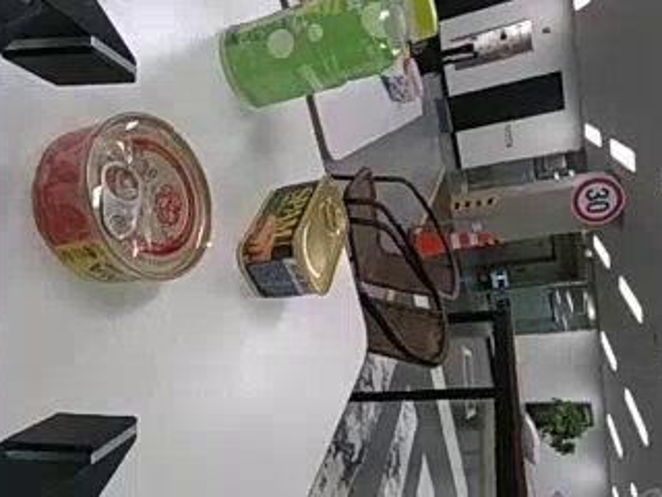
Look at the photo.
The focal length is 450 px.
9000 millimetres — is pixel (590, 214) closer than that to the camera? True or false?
True.
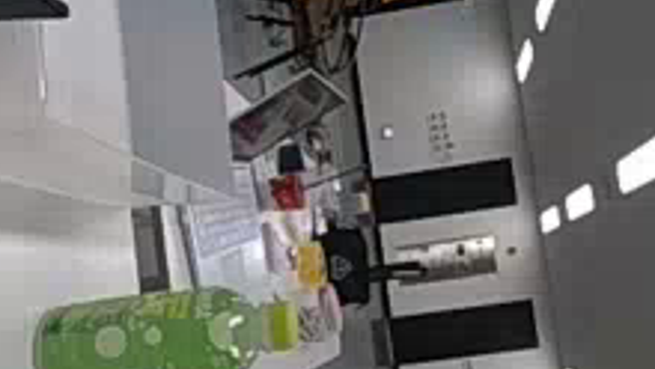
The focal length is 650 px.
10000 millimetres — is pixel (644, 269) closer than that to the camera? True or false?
True.
